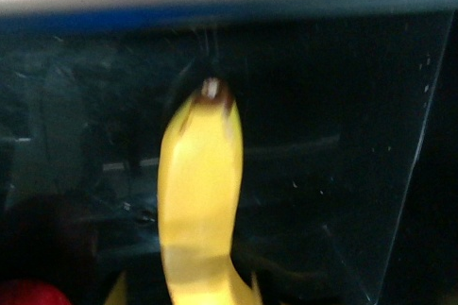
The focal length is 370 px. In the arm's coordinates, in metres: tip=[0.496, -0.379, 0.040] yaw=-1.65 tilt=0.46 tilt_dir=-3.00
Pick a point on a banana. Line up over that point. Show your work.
Banana: at (200, 223)
Spot straight below the gripper: (187, 260)
Error right in the picture ≈ 0.007 m
Error up in the picture ≈ 0.022 m
Picture right, in the arm's axes = (cos(yaw), sin(yaw)) = (cos(-1.65), sin(-1.65)) = (-0.079, -0.997)
Picture up, in the arm's axes = (-sin(yaw), cos(yaw)) = (0.997, -0.079)
Move = error right × picture right + error up × picture up = 0.007 × (-0.079, -0.997) + 0.022 × (0.997, -0.079) = (0.021, -0.009) m
Goal = tip + move = (0.496, -0.379) + (0.021, -0.009) = (0.517, -0.388) m
Distance to move = √(0.021² + (-0.009)²) = 0.023 m
Lined up to begin with (within 0.02 m)? 0.023 ≥ 0.02, so no
